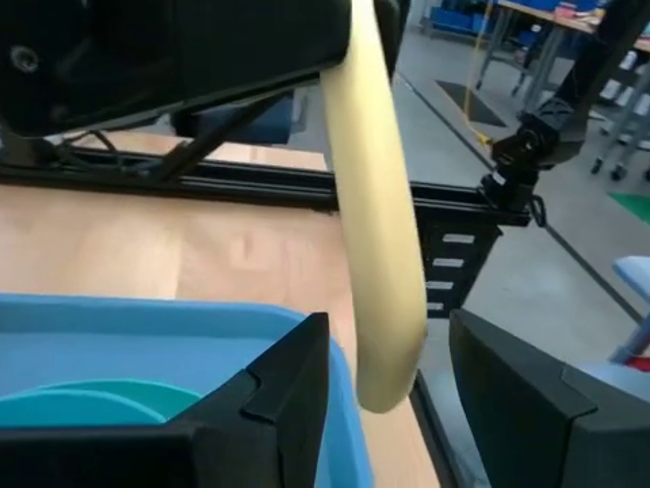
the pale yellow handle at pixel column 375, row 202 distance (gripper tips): 4cm
